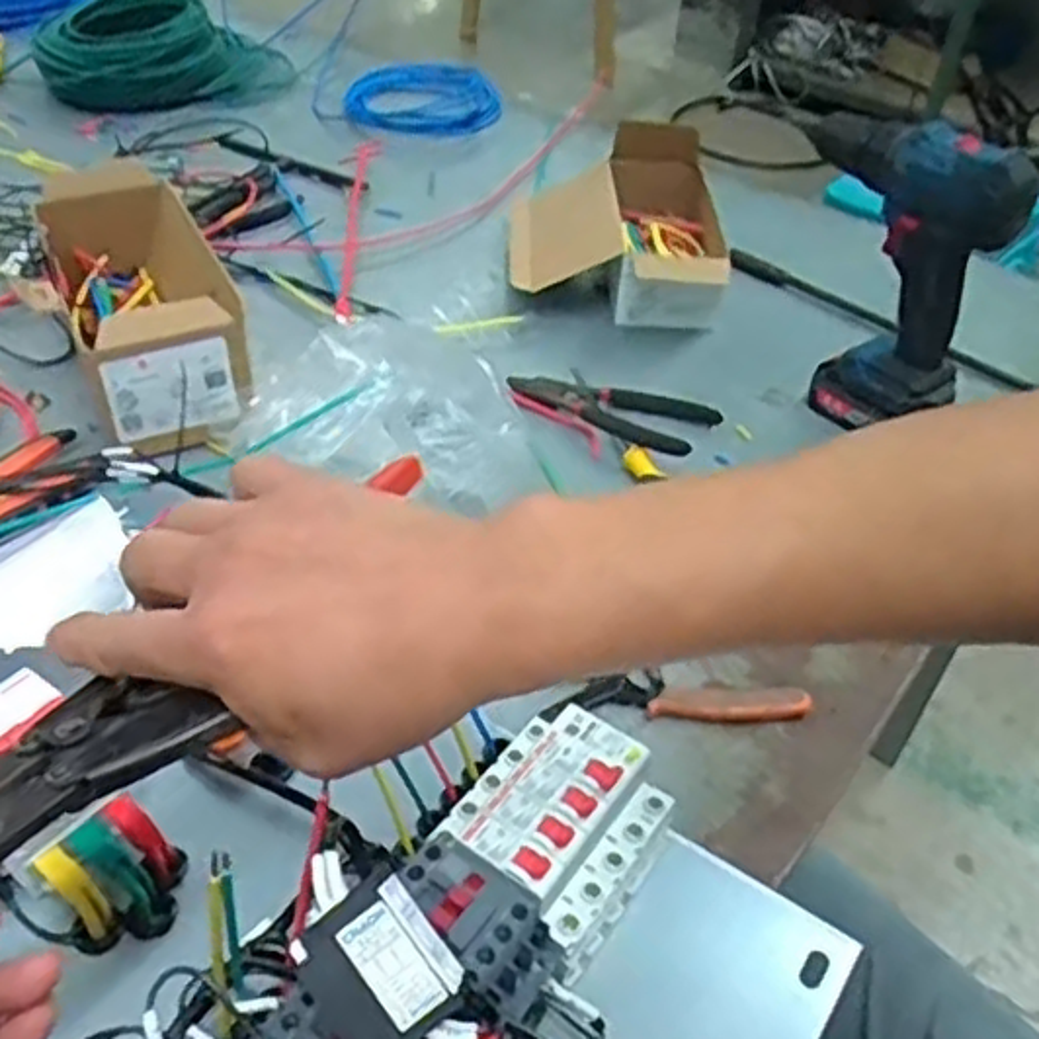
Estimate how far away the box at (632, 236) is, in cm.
95.1
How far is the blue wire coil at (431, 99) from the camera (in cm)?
123.9
